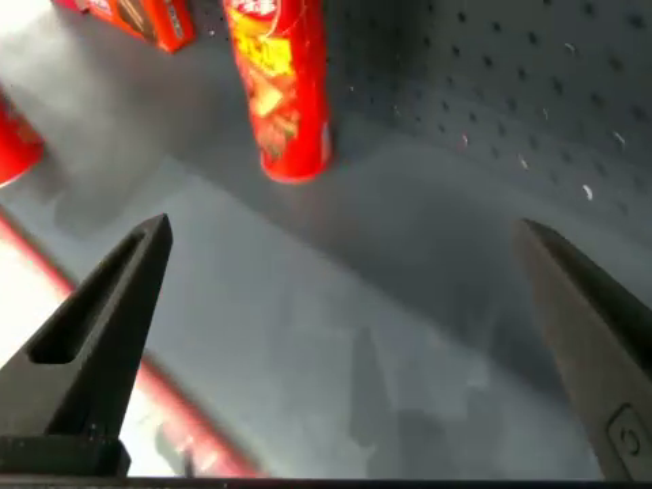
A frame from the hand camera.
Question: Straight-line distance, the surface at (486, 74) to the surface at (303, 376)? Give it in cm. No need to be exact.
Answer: ~25 centimetres

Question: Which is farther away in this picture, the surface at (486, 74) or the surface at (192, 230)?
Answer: The surface at (192, 230)

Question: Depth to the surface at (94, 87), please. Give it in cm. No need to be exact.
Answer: ~50 centimetres

